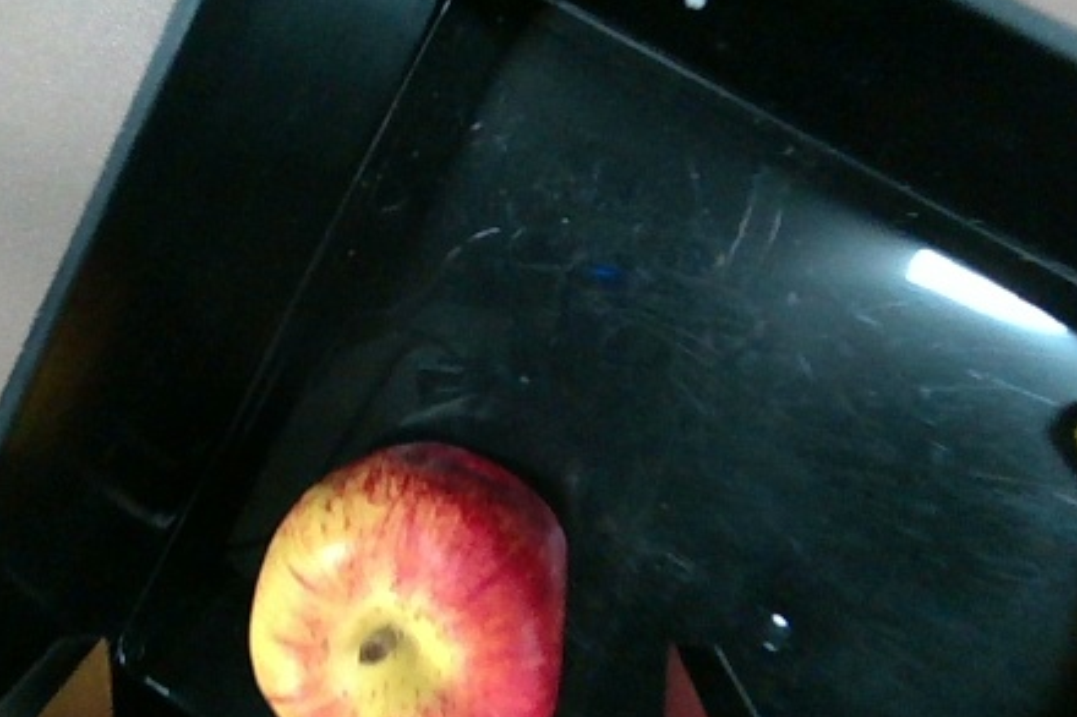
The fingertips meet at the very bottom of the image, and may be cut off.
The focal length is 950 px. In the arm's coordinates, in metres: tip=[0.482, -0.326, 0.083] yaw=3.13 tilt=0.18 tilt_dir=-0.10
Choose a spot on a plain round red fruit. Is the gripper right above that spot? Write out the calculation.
Plain round red fruit: at (409, 588)
Where the gripper would land: (418, 654)
Offset right in the image ≈ -0.001 m
Offset up in the image ≈ 0.013 m
Image right, in the arm's axes = (cos(yaw), sin(yaw)) = (cos(3.13), sin(3.13)) = (-1.000, 0.012)
Image up, in the arm's axes = (-sin(yaw), cos(yaw)) = (-0.012, -1.000)
Move = offset right · image right + offset up · image up = -0.001 · (-1.000, 0.012) + 0.013 · (-0.012, -1.000) = (0.001, -0.013) m
New position = tip + move = (0.482, -0.326) + (0.001, -0.013) = (0.483, -0.339) m
Length of the move = √(0.001² + (-0.013)²) = 0.013 m
Lined up (within 0.02 m)? 0.013 < 0.02, so yes
